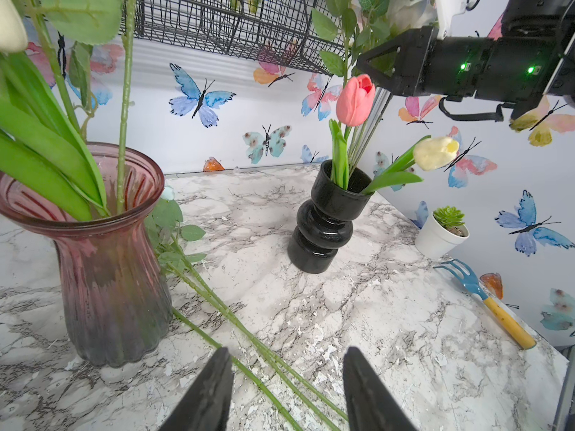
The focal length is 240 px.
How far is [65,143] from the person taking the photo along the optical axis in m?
0.158

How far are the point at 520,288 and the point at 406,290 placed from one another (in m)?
0.346

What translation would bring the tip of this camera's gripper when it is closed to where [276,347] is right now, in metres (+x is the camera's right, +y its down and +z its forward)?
(-0.015, 0.125, 0.248)

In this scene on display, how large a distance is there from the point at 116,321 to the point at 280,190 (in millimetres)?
454

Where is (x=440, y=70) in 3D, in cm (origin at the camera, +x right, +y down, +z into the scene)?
(16.7, -14.9, 27.0)

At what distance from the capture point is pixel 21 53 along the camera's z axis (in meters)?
0.143

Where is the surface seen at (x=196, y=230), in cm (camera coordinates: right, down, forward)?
(-16.4, 2.6, 42.9)

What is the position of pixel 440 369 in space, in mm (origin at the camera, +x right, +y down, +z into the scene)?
(250, 237, 397)

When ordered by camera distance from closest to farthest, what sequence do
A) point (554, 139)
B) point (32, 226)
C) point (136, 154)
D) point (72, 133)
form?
point (32, 226) → point (72, 133) → point (136, 154) → point (554, 139)

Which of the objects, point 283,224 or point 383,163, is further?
point 383,163

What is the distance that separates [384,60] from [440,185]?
20.65 inches

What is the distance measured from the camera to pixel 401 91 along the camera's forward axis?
0.292 m

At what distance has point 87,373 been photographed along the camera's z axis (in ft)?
0.854

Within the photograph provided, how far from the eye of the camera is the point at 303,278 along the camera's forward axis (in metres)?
0.445

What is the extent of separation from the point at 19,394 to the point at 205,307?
7.61 inches

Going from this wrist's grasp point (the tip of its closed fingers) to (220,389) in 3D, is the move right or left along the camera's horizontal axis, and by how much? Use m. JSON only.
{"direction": "left", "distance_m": 0.020}

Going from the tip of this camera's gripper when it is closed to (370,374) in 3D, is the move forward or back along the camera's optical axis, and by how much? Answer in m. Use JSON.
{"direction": "back", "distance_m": 0.017}

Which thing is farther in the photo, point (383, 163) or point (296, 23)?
point (383, 163)

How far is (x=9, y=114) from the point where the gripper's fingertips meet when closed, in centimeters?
18.4

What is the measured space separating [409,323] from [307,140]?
21.01 inches

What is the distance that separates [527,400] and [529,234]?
1.141ft

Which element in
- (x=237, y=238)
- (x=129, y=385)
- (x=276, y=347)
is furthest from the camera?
(x=237, y=238)

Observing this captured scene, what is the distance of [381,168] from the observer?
0.847 meters

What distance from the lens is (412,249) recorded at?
0.614 meters

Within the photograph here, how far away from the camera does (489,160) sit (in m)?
0.616

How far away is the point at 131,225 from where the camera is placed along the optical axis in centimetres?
17.8

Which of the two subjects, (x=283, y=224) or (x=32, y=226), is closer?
(x=32, y=226)
